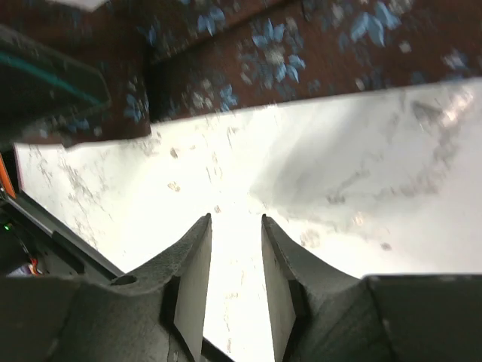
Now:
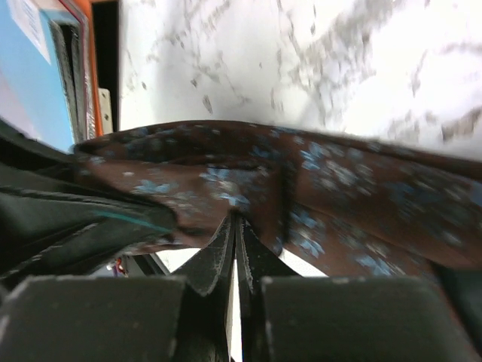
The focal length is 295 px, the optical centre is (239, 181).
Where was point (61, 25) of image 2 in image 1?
out of view
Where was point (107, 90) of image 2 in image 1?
out of view
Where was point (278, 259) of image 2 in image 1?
on the gripper
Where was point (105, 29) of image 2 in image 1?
out of view
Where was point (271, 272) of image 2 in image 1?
on the gripper
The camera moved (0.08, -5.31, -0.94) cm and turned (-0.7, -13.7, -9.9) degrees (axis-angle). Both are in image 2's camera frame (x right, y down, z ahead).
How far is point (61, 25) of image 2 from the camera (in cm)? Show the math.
Match in image 1: out of view, so can't triangulate
Estimated depth ≈ 19.5 cm
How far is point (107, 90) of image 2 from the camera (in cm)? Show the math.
Match in image 1: out of view, so can't triangulate
Estimated depth ≈ 25.2 cm
